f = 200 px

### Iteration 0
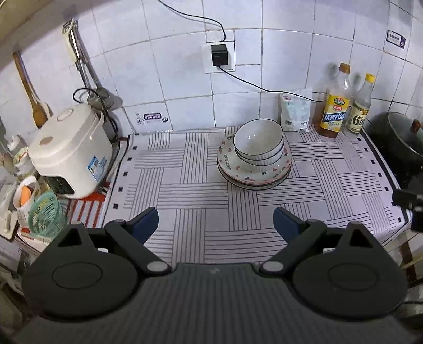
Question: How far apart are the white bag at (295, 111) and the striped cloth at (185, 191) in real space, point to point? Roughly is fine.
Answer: around 412 millimeters

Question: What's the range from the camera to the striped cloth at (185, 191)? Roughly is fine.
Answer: around 517 millimeters

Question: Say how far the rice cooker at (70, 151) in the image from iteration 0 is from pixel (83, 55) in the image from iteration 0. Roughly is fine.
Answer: around 293 millimeters

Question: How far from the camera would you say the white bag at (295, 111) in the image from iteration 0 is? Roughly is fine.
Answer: around 567 millimeters


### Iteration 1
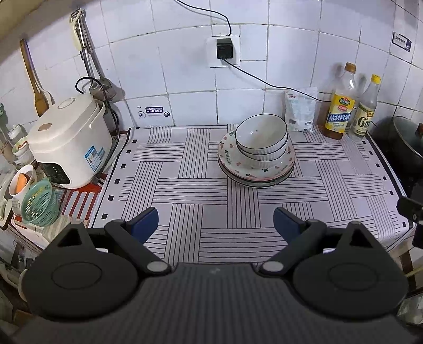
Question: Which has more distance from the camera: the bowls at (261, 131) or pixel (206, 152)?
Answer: pixel (206, 152)

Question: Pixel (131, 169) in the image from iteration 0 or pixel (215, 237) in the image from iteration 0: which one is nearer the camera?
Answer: pixel (215, 237) in the image from iteration 0

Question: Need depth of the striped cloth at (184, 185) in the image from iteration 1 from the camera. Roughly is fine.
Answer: around 497 millimeters

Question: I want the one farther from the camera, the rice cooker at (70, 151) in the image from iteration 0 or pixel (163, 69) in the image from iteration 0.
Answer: pixel (163, 69) in the image from iteration 0

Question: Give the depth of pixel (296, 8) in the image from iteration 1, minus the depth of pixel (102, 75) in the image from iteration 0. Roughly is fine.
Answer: -127 millimeters

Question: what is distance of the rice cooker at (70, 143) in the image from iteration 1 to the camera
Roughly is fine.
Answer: around 398 millimeters

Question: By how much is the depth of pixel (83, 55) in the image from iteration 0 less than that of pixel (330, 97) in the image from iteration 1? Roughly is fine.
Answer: 136 millimeters

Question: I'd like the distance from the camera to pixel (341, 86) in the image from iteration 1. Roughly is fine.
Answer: around 477 millimeters

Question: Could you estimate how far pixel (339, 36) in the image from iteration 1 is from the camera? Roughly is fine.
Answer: around 397 millimeters

